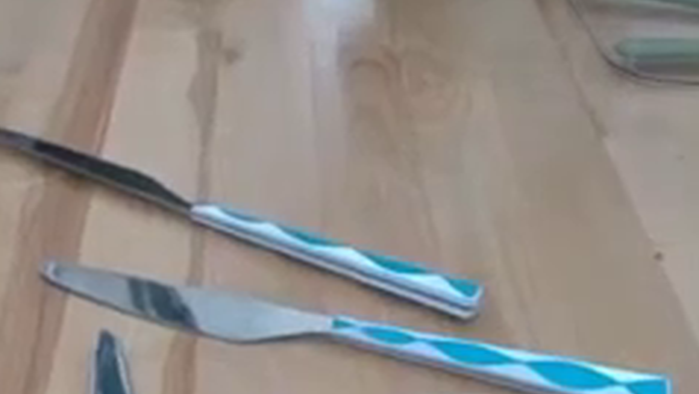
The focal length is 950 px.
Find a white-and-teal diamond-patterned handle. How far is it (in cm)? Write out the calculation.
Pixel: (397, 277)
Edge pixels: (192, 216), (476, 302)
Size in the image = sqrt((476 - 192)^2 + (302 - 216)^2) = 297 px
Physical size ≈ 11.9 cm
Depth = focal length * physical size / size in the image = 950 * 11.9 / 297 = 38.1 cm
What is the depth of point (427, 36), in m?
0.529
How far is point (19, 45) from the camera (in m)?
0.474
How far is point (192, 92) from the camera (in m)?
0.457
